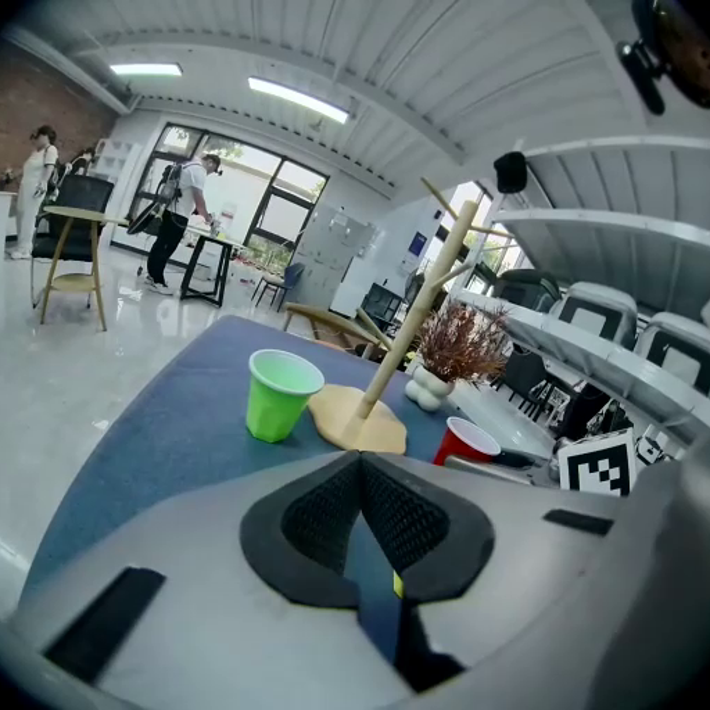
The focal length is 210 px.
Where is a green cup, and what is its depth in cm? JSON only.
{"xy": [282, 395], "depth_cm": 17.0}
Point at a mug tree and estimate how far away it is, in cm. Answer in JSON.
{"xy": [420, 312], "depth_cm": 25.2}
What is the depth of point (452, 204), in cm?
380.6
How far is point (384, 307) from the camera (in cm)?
408.7
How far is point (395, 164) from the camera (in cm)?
255.1
